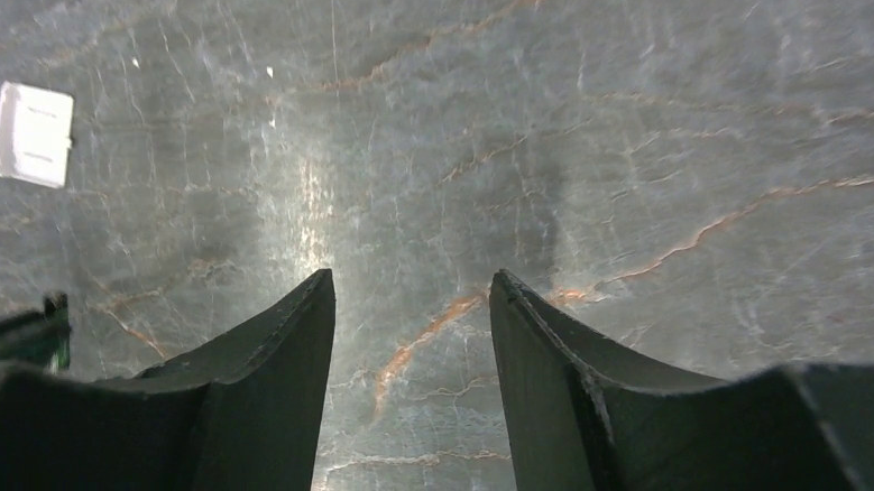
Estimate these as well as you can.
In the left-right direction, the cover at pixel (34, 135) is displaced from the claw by 19.8 centimetres left.
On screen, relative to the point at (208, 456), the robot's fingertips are higher.
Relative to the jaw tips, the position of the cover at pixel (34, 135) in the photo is higher.
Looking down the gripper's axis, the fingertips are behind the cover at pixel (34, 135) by 11.3 centimetres.
